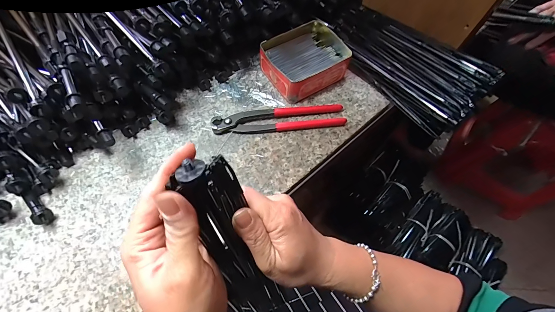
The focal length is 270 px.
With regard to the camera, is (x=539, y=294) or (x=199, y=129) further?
(x=539, y=294)

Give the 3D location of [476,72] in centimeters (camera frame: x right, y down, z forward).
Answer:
(31.4, -13.2, 42.1)

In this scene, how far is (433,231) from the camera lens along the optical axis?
98.3 centimetres

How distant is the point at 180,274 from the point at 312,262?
4.49 inches

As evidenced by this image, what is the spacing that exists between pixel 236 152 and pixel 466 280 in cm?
98.2

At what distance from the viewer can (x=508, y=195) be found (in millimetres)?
1094

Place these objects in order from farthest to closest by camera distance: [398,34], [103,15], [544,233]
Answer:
1. [544,233]
2. [398,34]
3. [103,15]

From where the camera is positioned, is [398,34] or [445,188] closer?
[398,34]

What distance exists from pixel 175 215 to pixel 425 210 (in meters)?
1.04

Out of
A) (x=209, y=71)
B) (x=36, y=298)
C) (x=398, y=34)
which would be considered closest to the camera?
(x=36, y=298)

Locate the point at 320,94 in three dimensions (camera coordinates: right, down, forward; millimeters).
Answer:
(70, -101, 435)

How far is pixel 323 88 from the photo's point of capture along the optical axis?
0.43 m

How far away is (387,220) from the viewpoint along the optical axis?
0.95m

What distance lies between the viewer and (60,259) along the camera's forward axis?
0.31 m

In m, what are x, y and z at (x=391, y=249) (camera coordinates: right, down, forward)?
(0.390, 0.322, 0.916)

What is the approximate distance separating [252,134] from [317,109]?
0.359 feet

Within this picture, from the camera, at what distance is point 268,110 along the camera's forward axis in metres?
0.40

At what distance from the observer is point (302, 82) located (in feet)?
1.30

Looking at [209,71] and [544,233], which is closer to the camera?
[209,71]

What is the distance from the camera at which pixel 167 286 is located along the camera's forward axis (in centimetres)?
15.2

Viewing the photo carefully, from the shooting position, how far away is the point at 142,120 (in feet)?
1.26

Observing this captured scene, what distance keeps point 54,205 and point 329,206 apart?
0.87 m

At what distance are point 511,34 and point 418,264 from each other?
45.7 cm
